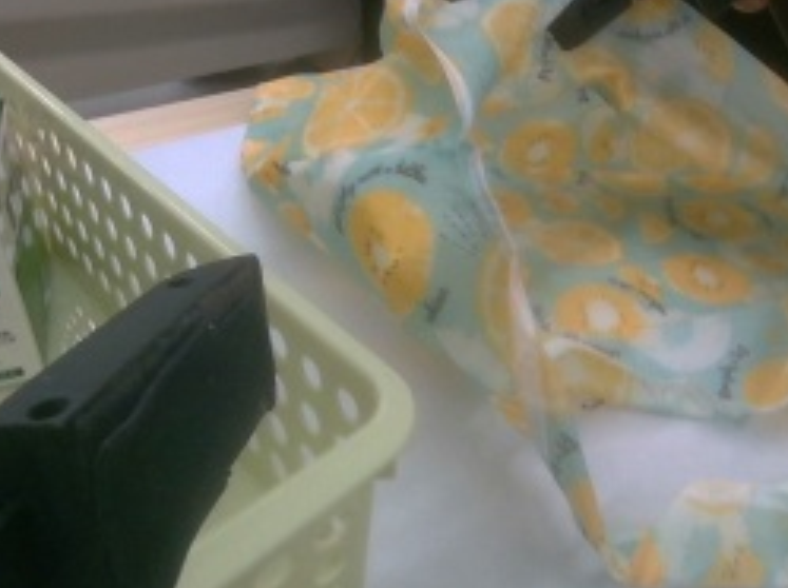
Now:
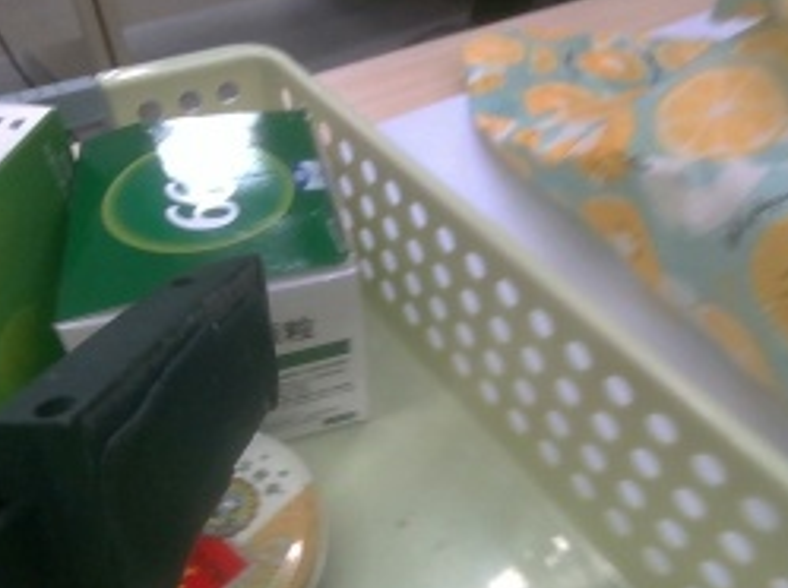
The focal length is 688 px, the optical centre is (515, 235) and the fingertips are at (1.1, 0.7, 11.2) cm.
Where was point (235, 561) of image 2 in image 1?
out of view
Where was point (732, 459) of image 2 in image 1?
[296, 330]
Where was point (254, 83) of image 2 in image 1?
out of view
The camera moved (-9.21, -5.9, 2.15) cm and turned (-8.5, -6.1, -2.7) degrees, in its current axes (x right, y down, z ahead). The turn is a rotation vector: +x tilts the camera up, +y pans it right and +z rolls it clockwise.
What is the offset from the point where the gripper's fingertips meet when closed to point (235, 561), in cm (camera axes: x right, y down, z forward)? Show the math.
Match in image 1: out of view, so can't triangulate
Depth by eye ~ 18.2 cm
Right of the camera = (x - centre x) * depth / focal length = (235 - 515) * 18.2 / 688 = -7.4 cm
Down from the camera = (y - centre y) * depth / focal length = (561 - 235) * 18.2 / 688 = 8.6 cm
Offset = (right, down, depth) - fingertips = (-7.4, 8.6, 18.2) - (1.1, 0.7, 11.2) = (-8.5, 7.9, 7.0) cm
Between the fingers? no
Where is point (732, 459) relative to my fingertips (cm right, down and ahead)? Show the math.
Match in image 1: (296, 330)
Lens distortion: small
Without the rotation = (296, 330) rotated by (8.5, 6.1, 2.7) degrees = (374, 218)
Disparity in x = 374 - 732 = -358 px
Pixels from centre = 374 - 515 = -141 px
Depth = (focal length * move right - pixels from centre * move ahead) / disparity = (688 * (-9.21) - (-141) * 2.15) / (-358) = (-6336.48 - (-303.15)) / (-358) = -6033.33 / (-358) = 16.9 cm
Right of the camera = (x - centre x) * depth / focal length = (732 - 515) * 16.9 / 688 = 5.3 cm
Down from the camera = (y - centre y) * depth / focal length = (459 - 235) * 16.9 / 688 = 5.5 cm
Offset = (right, down, depth) - fingertips = (5.3, 5.5, 16.9) - (1.1, 0.7, 11.2) = (4.2, 4.8, 5.7) cm
Between the fingers? no
